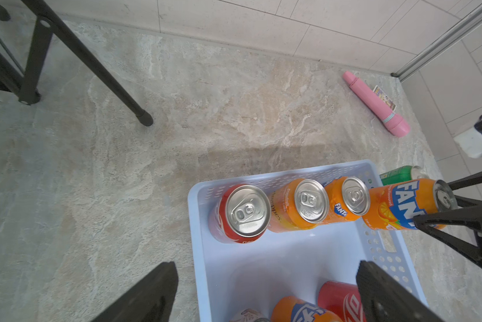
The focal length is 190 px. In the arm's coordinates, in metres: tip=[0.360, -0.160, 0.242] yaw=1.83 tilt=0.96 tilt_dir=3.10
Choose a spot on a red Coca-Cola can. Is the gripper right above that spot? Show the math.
Red Coca-Cola can: pixel (240, 217)
Going straight down, the gripper lands at: (207, 259)
Offset right in the image ≈ 0.015 m
Offset up in the image ≈ 0.040 m
Image right, in the arm's axes = (cos(yaw), sin(yaw)) = (cos(1.83), sin(1.83)) = (-0.256, 0.967)
Image up, in the arm's axes = (-sin(yaw), cos(yaw)) = (-0.967, -0.256)
Move = offset right × image right + offset up × image up = 0.015 × (-0.256, 0.967) + 0.040 × (-0.967, -0.256) = (-0.043, 0.004) m
Goal = tip + move = (0.360, -0.160) + (-0.043, 0.004) = (0.317, -0.156) m
Distance to move = √((-0.043)² + 0.004²) = 0.043 m
Lined up (within 0.02 m)? 0.043 ≥ 0.02, so no
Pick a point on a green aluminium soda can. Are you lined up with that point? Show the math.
Green aluminium soda can: pixel (407, 173)
Going straight down, the gripper lands at: (207, 259)
Offset right in the image ≈ 0.322 m
Offset up in the image ≈ 0.127 m
Image right, in the arm's axes = (cos(yaw), sin(yaw)) = (cos(1.83), sin(1.83)) = (-0.256, 0.967)
Image up, in the arm's axes = (-sin(yaw), cos(yaw)) = (-0.967, -0.256)
Move = offset right × image right + offset up × image up = 0.322 × (-0.256, 0.967) + 0.127 × (-0.967, -0.256) = (-0.205, 0.279) m
Goal = tip + move = (0.360, -0.160) + (-0.205, 0.279) = (0.155, 0.119) m
Distance to move = √((-0.205)² + 0.279²) = 0.346 m
Lined up (within 0.02 m)? 0.346 ≥ 0.02, so no
